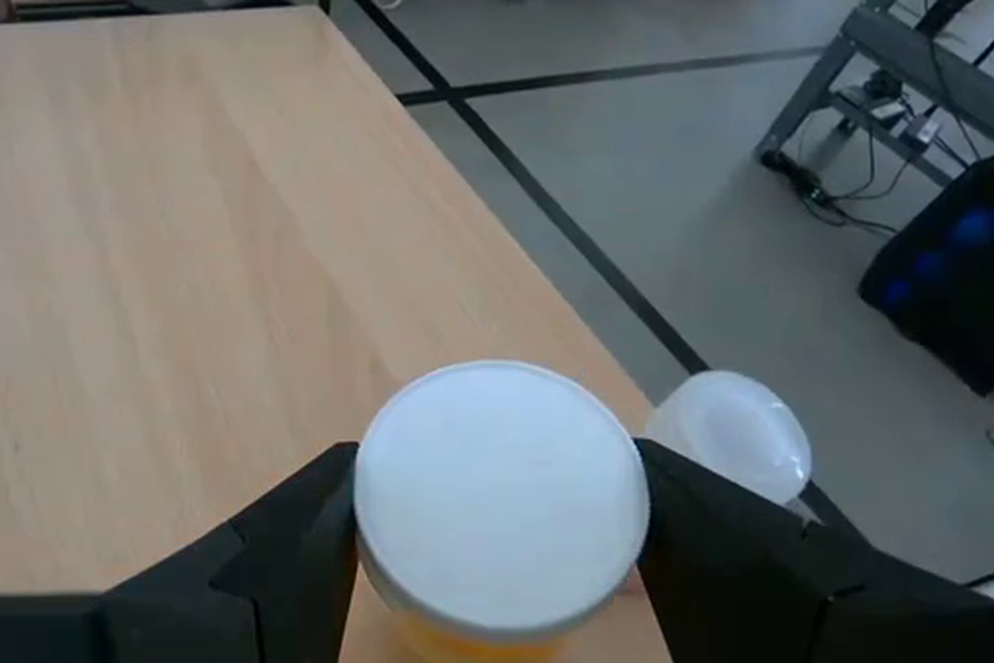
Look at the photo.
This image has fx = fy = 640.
Question: Tell me whether the white cap at (498, 499) is left or right of the white bottle in the image.
Answer: Left

Question: Is the 2 cm finger gap too small to fit the white cap at (498, 499)? True or false?
Answer: True

